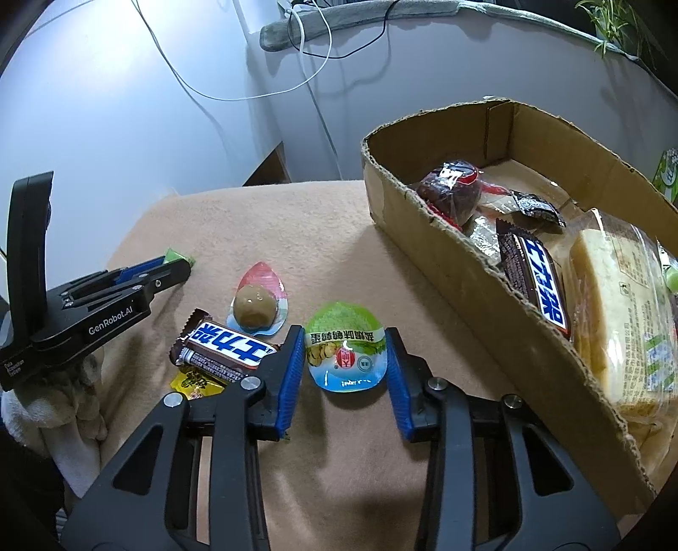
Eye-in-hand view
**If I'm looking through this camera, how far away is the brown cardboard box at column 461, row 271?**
~8.9 cm

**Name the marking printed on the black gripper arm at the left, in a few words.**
White "GenRobot.AI" lettering

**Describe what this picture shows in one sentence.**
Black gripper jaws with blue pads hold a small green-and-blue snack packet over a beige surface, with other wrapped snacks nearby and an open cardboard box of packaged food on the right.

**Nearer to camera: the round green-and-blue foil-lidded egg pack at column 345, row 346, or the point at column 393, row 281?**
the round green-and-blue foil-lidded egg pack at column 345, row 346

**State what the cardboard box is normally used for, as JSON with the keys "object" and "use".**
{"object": "cardboard box", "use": "storing and carrying items"}

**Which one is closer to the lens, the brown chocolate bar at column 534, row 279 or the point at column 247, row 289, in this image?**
the brown chocolate bar at column 534, row 279

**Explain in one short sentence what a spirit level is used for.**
A spirit level is used to check whether a surface is perfectly horizontal or vertical.

